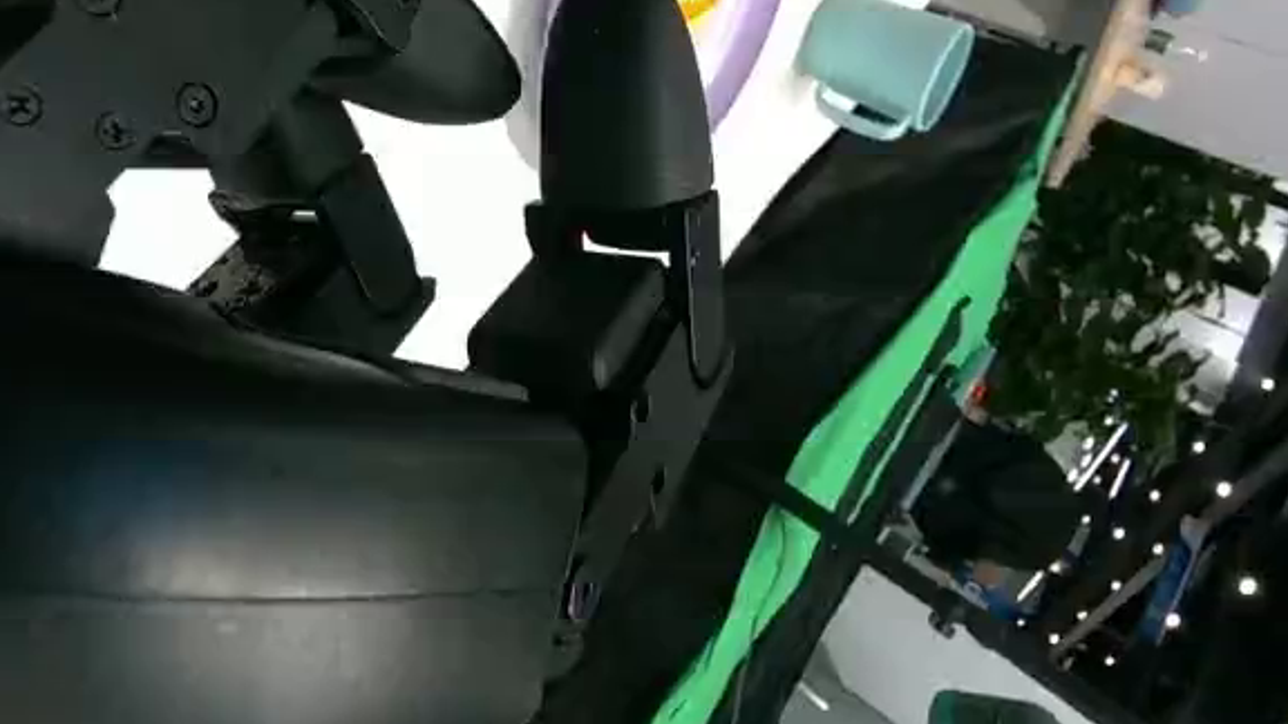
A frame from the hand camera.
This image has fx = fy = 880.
Edge to edge, how wide is the mug near (886, 56) (centimetres)? Number only.
=> 11.9
What distance is the mug near (886, 56) from the camera at (centimetres)? Number only.
=> 58.1
